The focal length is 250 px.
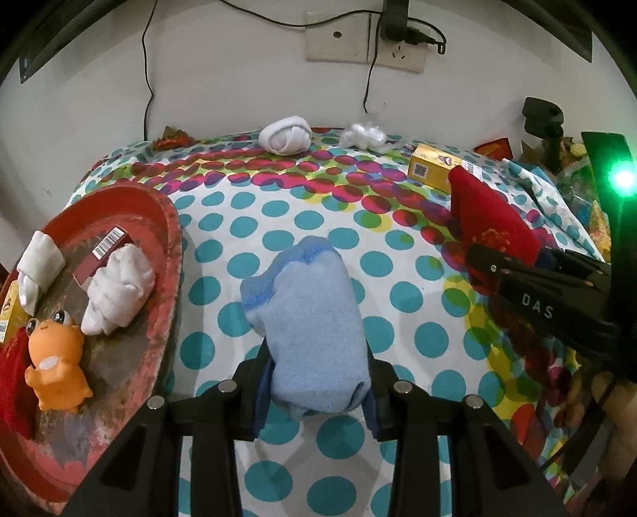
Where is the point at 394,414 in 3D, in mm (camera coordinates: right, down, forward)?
(27, 47, 68)

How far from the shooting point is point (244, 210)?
8.08 inches

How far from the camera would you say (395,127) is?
31.6 cm

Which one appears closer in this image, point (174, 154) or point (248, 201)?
point (248, 201)

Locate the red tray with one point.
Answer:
[171,239]

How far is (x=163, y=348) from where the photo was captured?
0.306 ft

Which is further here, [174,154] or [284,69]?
[174,154]

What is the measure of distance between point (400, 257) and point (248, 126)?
0.312 metres

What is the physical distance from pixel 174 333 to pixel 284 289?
87 mm

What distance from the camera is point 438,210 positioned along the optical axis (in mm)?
211

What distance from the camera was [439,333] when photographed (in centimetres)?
13.7

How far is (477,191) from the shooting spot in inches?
5.86

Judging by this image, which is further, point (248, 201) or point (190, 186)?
point (190, 186)

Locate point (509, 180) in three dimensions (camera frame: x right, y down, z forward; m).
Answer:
(0.303, -0.145, 0.270)

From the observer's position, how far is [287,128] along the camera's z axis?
9.35 inches

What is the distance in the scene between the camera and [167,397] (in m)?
0.110

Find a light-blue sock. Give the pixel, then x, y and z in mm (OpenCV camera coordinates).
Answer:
[311, 318], at (-1, 18, 96)

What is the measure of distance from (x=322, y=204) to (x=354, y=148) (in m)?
0.132

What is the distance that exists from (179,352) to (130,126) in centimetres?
42.5
